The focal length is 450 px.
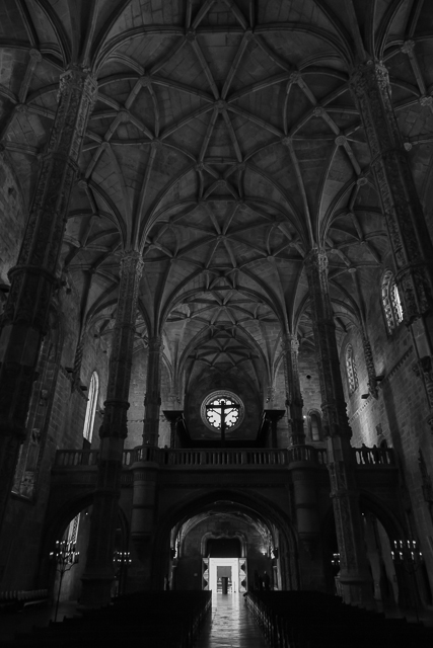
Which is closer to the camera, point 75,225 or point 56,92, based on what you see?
point 56,92

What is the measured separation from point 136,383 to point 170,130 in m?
21.9

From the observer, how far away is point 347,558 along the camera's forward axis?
15359mm

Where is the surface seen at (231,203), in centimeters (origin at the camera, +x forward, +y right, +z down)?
(2519, 85, -679)

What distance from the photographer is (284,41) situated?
17.7 meters

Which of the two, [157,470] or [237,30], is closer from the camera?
[237,30]

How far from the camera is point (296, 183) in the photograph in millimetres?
22469

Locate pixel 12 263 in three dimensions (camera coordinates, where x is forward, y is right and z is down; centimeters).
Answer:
(1922, -872, -258)

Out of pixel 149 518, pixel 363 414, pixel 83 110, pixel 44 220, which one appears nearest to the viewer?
pixel 44 220

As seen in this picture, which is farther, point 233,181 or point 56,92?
point 233,181

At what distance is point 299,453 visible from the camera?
23.4 meters

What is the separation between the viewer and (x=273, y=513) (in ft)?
75.2

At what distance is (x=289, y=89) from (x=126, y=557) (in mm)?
22437

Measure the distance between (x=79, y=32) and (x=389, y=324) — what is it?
19.7m

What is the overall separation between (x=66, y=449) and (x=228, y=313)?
16114 millimetres

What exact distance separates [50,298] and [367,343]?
71.4 ft

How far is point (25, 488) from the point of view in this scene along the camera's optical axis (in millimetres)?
20734

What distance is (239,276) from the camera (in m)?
30.7

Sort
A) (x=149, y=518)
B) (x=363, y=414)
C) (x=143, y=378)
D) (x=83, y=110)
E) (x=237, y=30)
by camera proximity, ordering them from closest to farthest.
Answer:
(x=83, y=110), (x=237, y=30), (x=149, y=518), (x=363, y=414), (x=143, y=378)

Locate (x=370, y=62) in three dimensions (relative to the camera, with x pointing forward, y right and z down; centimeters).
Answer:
(1377, 472, -803)

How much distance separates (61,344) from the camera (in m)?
24.5

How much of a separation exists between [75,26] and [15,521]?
18.8m

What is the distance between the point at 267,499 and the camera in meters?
22.8
